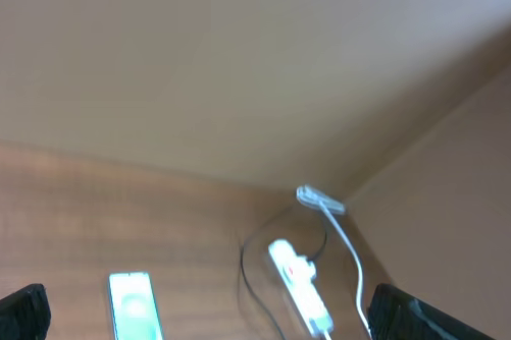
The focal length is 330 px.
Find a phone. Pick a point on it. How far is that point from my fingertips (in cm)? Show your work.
Where the fingertips would meet: pixel (208, 301), depth ≈ 9.5 cm
Phone: pixel (137, 325), depth ≈ 48.9 cm
Forward = object depth − fingertip depth = 48.9 − 9.5 = 39.4 cm
Right of the fingertips ≈ -11.0 cm
Down from the fingertips ≈ 17.6 cm
Straight-line distance = √(forward² + right² + down²) = √(39.4² + (-11.0)² + 17.6²) = 44.5 cm
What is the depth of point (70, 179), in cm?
61.7
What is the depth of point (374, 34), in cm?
64.0
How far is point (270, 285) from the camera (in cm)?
69.2
